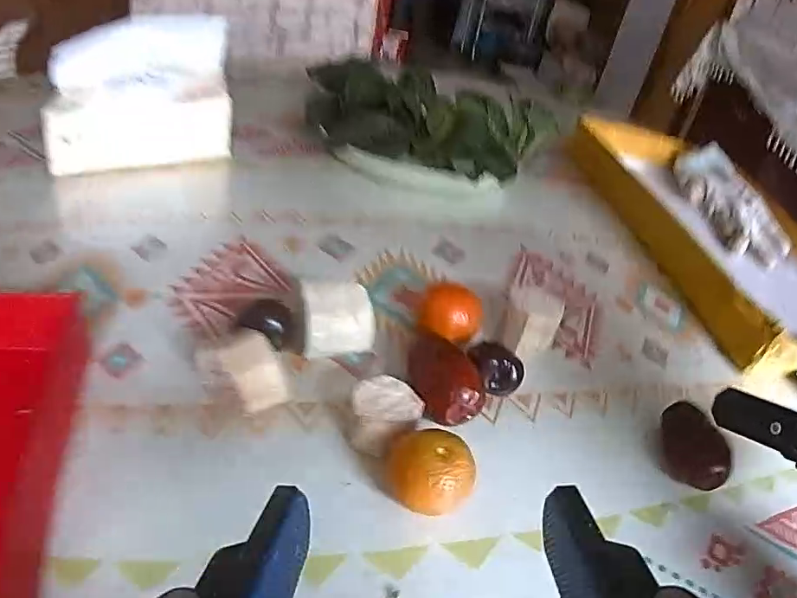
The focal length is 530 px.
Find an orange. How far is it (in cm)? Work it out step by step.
Position in the image: (432, 469)
Edges: (386, 472), (475, 472)
Size in the image = 475 − 386 = 89 px
True size ≈ 3.3 cm
Distance from the camera = focal length × true size ÷ size in the image = 530 × 3.3 ÷ 89 = 19.7 cm
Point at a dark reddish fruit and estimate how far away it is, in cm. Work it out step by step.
Position in the image: (441, 371)
Edges: (416, 391), (471, 362)
Size in the image = √((471 − 416)² + (391 − 362)²) = 62 px
True size ≈ 2.6 cm
Distance from the camera = focal length × true size ÷ size in the image = 530 × 2.6 ÷ 62 = 22.2 cm
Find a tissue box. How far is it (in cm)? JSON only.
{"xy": [106, 129], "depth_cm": 29.3}
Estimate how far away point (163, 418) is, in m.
0.20
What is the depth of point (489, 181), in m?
0.39
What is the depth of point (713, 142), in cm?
145.6
